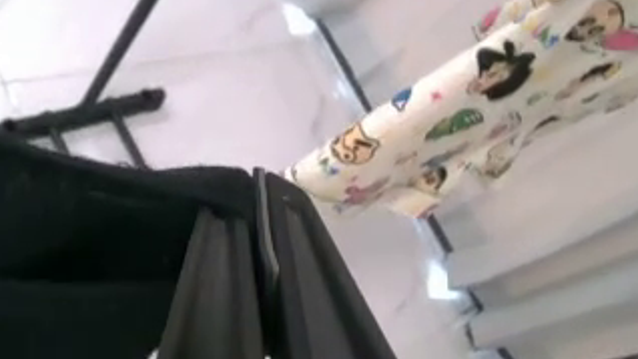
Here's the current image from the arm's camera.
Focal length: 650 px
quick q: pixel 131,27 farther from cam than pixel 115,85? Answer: No.
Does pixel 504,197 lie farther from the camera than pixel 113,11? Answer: Yes.
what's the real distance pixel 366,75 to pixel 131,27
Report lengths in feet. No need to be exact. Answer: 3 feet.
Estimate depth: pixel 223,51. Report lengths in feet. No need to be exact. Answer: 5 feet.
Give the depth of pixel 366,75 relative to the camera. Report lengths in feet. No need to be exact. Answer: 6 feet.
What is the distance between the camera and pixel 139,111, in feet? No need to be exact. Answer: 4 feet.
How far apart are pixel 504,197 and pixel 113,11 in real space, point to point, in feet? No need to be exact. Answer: 3 feet.
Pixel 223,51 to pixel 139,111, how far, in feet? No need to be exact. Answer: 1 foot.
